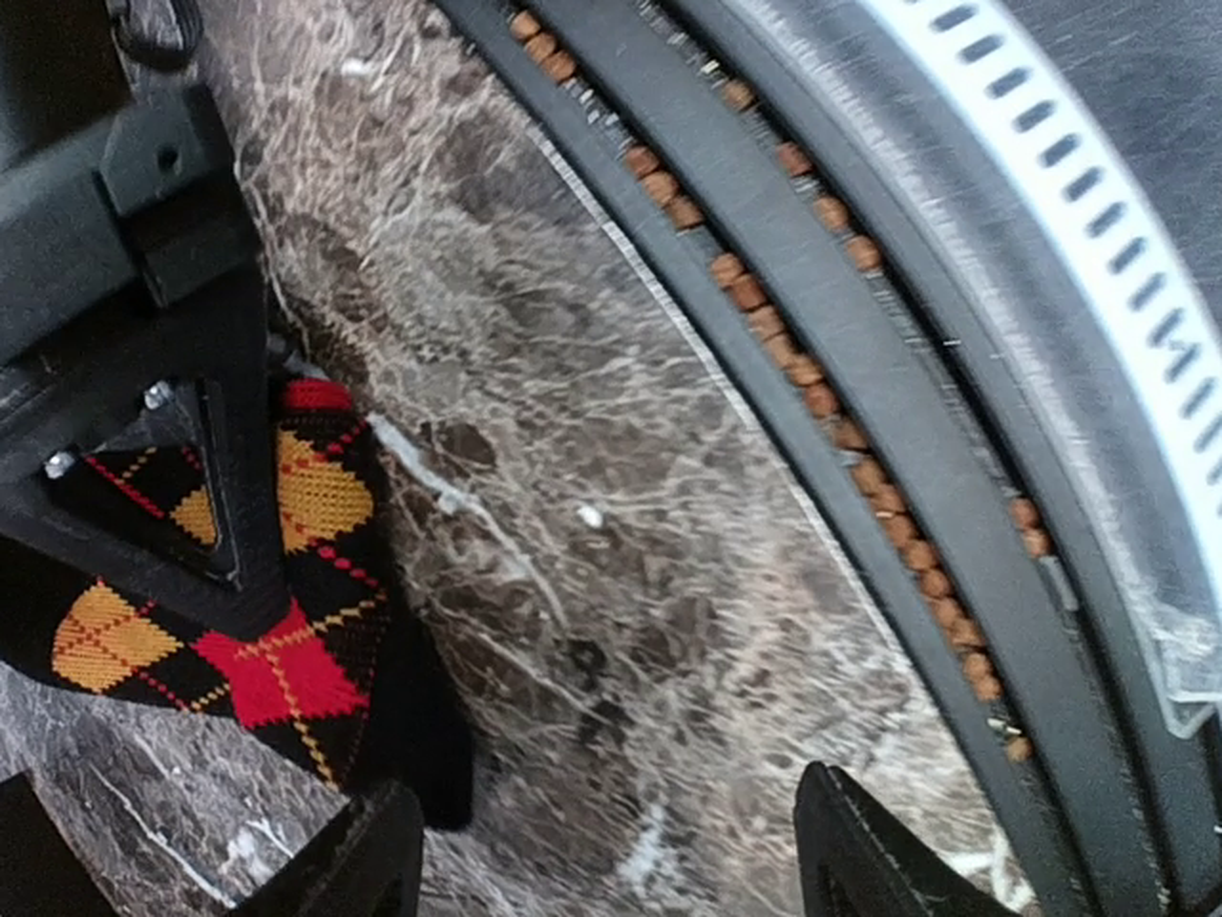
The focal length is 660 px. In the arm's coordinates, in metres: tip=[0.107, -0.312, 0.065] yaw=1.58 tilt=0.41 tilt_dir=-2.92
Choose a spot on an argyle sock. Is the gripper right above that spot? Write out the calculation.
Argyle sock: at (346, 688)
Spot straight below the gripper: (629, 690)
Error right in the picture ≈ -0.057 m
Error up in the picture ≈ 0.008 m
Picture right, in the arm's axes = (cos(yaw), sin(yaw)) = (cos(1.58), sin(1.58)) = (-0.009, 1.000)
Picture up, in the arm's axes = (-sin(yaw), cos(yaw)) = (-1.000, -0.009)
Move = error right * picture right + error up * picture up = -0.057 * (-0.009, 1.000) + 0.008 * (-1.000, -0.009) = (-0.007, -0.057) m
Target = tip + move = (0.107, -0.312) + (-0.007, -0.057) = (0.100, -0.369) m
Length of the move = sqrt((-0.007)^2 + (-0.057)^2) = 0.057 m
Lined up (within 0.02 m)? 0.057 >= 0.02, so no
